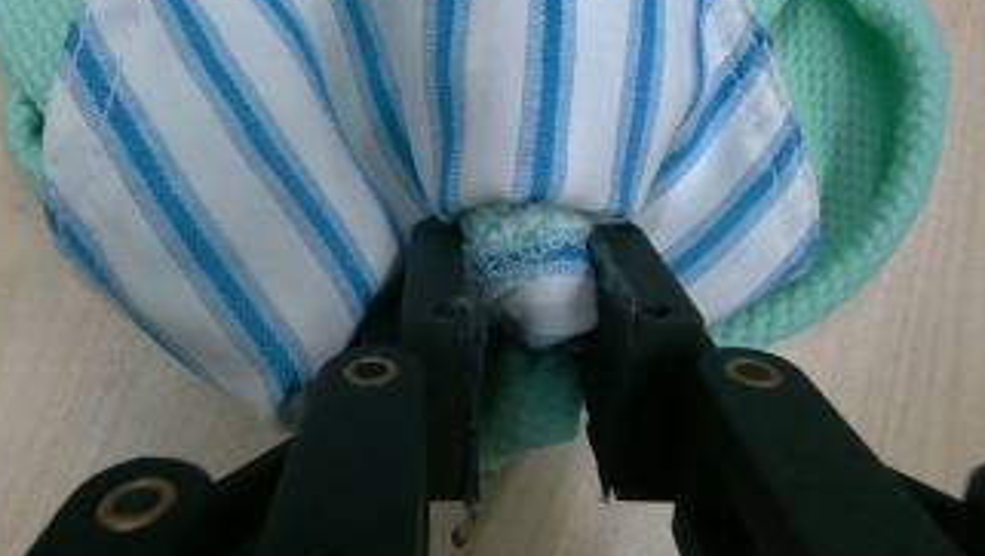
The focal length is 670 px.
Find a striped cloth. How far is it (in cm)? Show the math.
Location: (394, 38)
Endpoints: (47, 132), (796, 132)
Apparent size = 796 - 47 = 749 px
Actual size ≈ 10.1 cm
Distance = focal length * actual size / apparent size = 670 * 10.1 / 749 = 9.0 cm
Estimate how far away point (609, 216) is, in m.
0.094
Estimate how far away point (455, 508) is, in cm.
10.8
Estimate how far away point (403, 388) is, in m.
0.068
